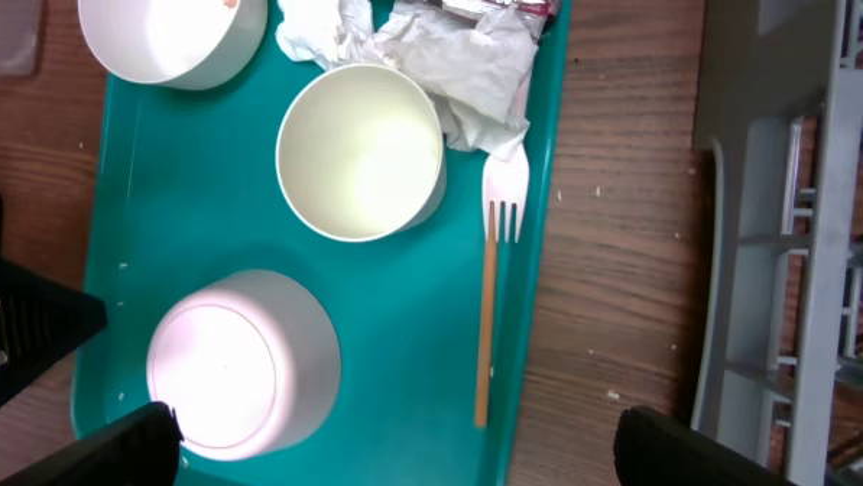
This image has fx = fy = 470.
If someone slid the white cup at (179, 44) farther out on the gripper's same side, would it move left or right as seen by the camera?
left
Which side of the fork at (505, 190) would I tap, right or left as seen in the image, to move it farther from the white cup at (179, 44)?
left
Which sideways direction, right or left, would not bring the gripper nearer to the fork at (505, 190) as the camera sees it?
left
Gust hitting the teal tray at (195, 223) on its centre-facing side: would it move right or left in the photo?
left
